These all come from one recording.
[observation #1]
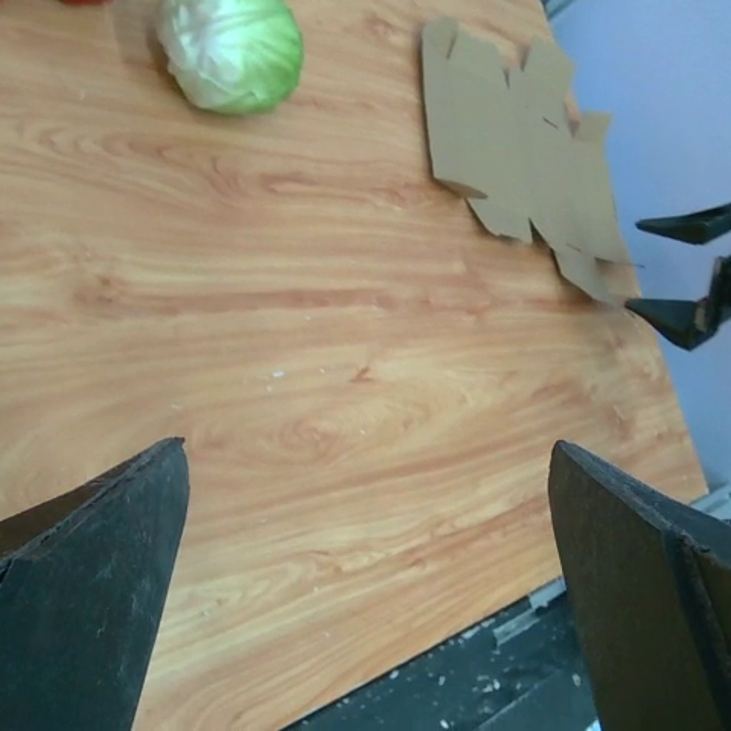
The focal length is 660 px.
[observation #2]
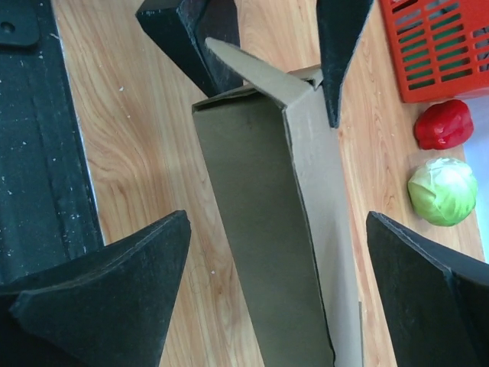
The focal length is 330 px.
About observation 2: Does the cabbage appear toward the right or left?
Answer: right
